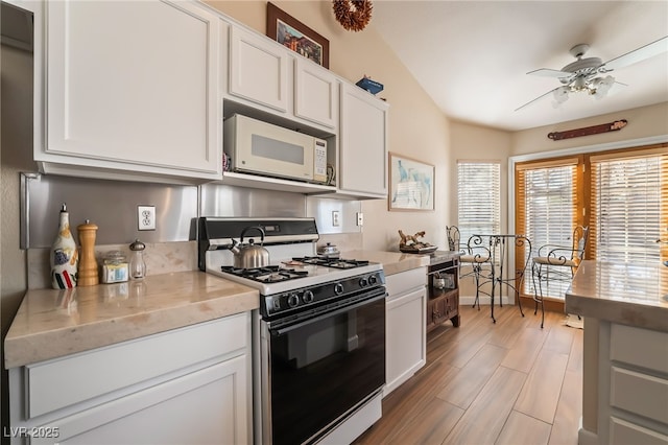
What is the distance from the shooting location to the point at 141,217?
137 cm

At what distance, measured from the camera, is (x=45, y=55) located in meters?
0.93

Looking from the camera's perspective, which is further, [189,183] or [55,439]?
[189,183]

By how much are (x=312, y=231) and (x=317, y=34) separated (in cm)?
154

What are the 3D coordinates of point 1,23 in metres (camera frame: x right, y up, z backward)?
(-1.19, 0.71, -1.00)

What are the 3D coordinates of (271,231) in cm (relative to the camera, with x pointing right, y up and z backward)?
(-40, -6, -179)

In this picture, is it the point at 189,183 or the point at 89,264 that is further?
the point at 189,183

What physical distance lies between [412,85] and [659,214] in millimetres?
3214

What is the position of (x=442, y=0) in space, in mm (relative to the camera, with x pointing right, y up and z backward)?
(881, 1810, -2289)

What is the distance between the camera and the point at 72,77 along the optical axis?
3.18 ft

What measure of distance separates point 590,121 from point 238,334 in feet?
16.1

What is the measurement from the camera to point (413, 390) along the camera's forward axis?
201 cm

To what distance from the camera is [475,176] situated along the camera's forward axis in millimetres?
4262

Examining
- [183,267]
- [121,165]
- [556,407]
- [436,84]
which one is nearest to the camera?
[121,165]

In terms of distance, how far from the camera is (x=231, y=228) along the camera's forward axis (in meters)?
1.62

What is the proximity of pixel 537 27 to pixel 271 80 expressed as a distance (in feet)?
7.73

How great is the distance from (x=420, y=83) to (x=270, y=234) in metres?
2.86

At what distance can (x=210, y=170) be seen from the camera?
133cm

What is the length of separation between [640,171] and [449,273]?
2.67 meters

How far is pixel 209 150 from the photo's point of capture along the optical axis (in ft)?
4.33

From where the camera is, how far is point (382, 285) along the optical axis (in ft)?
5.47

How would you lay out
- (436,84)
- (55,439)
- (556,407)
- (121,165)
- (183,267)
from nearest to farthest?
1. (55,439)
2. (121,165)
3. (183,267)
4. (556,407)
5. (436,84)

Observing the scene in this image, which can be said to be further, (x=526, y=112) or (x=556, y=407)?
(x=526, y=112)
